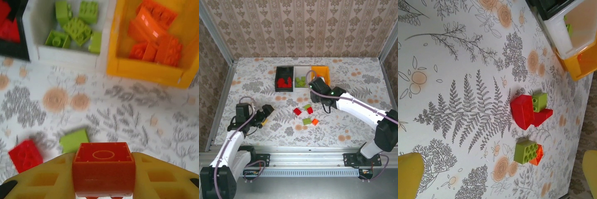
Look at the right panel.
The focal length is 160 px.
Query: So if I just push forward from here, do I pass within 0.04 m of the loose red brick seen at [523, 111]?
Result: no
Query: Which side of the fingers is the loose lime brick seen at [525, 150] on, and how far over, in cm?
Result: right: 4.3 cm
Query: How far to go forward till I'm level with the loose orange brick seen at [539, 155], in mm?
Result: roughly 183 mm
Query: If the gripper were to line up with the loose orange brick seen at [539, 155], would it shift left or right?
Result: right
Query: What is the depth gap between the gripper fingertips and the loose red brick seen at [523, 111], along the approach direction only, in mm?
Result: roughly 141 mm
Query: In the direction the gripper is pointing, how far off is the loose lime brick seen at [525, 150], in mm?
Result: roughly 147 mm
